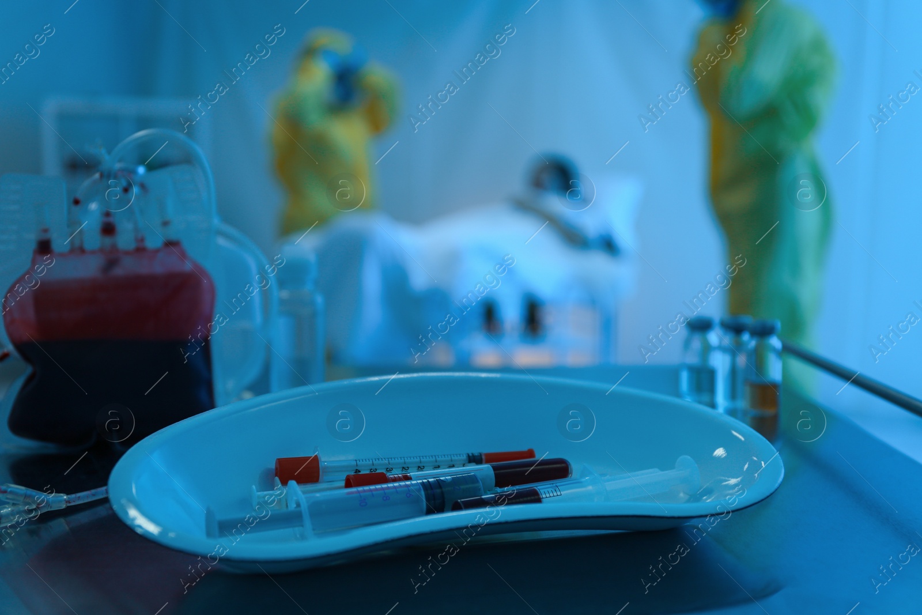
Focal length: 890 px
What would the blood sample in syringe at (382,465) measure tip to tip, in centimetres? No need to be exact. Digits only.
10

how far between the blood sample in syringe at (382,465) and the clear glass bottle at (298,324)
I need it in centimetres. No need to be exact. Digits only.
14

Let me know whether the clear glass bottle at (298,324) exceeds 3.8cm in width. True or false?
false

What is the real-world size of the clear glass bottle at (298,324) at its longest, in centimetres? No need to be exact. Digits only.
7

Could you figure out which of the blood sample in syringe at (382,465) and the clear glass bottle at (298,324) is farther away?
clear glass bottle

